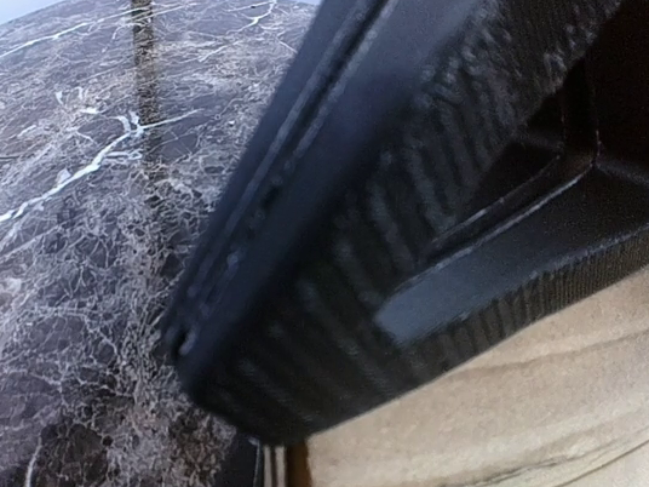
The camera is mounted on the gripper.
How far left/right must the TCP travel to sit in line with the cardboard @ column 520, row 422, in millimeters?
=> Right by 93 mm
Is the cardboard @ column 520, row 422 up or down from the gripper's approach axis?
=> Down
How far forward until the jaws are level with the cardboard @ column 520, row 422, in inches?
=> Approximately 0.6 in
